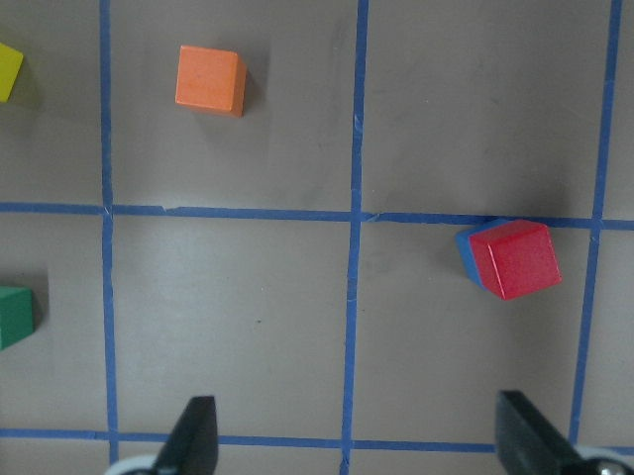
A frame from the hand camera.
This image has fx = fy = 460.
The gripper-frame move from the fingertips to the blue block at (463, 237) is 12.3 centimetres right, 3.3 centimetres up and 27.5 centimetres forward.
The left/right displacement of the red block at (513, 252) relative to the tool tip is 14.1 centimetres right.
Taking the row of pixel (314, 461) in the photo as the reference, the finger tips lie above it.
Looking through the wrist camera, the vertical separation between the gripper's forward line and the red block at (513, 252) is 2.7 centimetres up.
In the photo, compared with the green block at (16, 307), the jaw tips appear lower.
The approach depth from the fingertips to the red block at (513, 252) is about 20.5 centimetres.
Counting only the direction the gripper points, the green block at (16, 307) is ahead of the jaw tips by 28.1 centimetres.
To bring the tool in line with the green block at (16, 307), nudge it left.
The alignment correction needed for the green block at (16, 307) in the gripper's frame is 30.6 centimetres left and 3.6 centimetres down.
